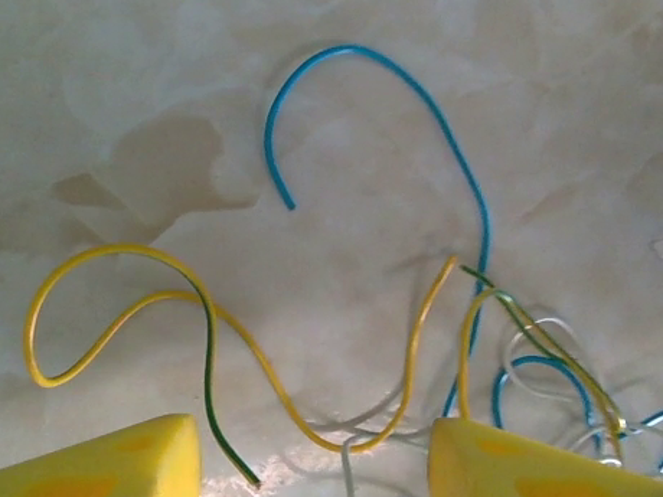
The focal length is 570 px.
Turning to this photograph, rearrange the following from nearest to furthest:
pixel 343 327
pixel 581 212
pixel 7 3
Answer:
pixel 7 3 → pixel 343 327 → pixel 581 212

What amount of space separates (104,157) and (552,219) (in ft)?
0.414

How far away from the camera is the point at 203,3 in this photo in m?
0.134

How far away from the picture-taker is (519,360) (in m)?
0.169

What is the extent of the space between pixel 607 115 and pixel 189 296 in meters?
0.135

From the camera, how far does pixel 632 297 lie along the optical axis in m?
0.183

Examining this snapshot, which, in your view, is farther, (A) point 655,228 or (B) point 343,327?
(A) point 655,228

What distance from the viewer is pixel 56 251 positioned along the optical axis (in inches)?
5.01

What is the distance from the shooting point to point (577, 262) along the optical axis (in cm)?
17.5

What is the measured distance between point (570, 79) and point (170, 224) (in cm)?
12.3

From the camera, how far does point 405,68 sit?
152 millimetres

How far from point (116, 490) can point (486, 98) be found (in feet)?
0.448

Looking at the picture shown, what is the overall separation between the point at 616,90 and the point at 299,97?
0.333 feet

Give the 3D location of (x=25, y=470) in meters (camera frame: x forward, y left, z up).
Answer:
(0.071, 0.039, -0.028)

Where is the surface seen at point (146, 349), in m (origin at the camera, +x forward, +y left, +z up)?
(0.135, 0.045, -0.024)

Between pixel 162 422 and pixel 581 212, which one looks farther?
pixel 581 212

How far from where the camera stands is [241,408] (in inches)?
5.67

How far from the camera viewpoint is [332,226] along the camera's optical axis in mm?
148

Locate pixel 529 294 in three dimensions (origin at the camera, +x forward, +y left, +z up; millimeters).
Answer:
(170, -59, -14)

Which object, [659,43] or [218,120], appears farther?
[659,43]

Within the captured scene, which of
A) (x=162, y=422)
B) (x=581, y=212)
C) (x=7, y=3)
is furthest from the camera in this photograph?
(x=581, y=212)

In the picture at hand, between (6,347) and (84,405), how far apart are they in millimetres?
22

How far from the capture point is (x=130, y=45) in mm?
129
